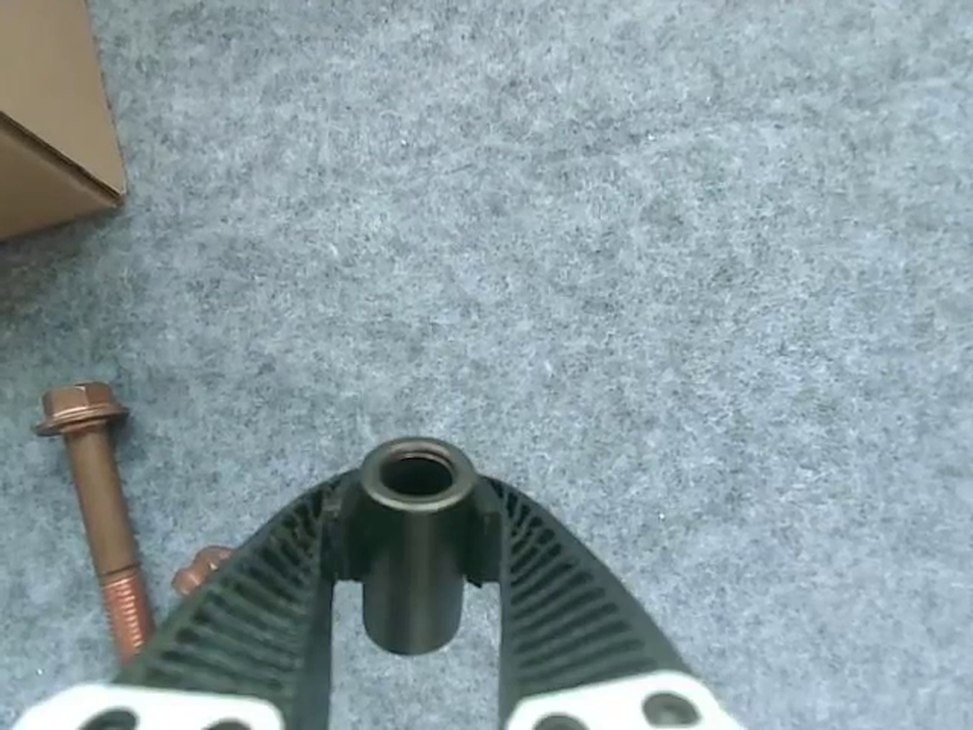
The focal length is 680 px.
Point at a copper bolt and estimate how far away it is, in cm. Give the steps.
Position in the image: (79, 411)
Edges: (68, 387), (150, 608)
Size in pixels = sqrt((150 - 68)^2 + (608 - 387)^2) = 236 px
True size: about 5.7 cm
Distance = focal length * true size / size in pixels = 680 * 5.7 / 236 = 16.4 cm
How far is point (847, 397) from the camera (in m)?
0.165
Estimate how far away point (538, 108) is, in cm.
18.1
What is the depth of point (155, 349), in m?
0.176
